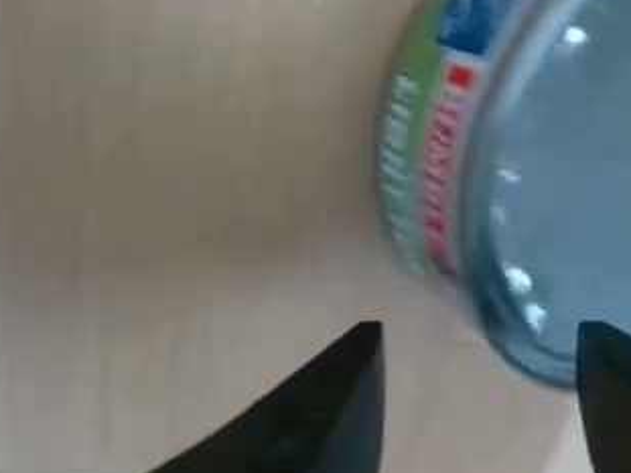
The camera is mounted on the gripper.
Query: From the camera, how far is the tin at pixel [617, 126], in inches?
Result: Seen from the camera, the tin at pixel [617, 126] lies at a depth of 3.8in.
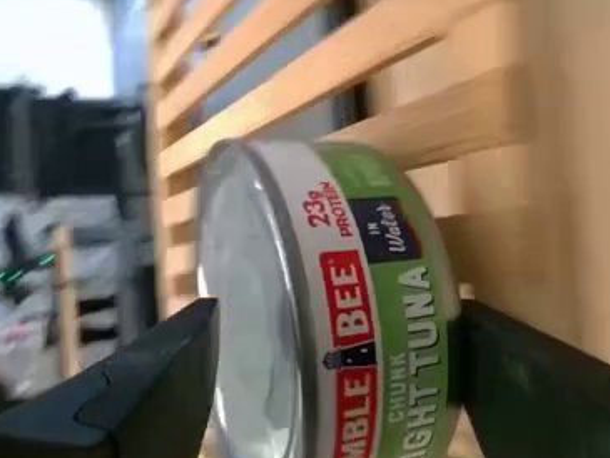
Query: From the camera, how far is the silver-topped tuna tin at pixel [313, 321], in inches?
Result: Seen from the camera, the silver-topped tuna tin at pixel [313, 321] lies at a depth of 3.6in.
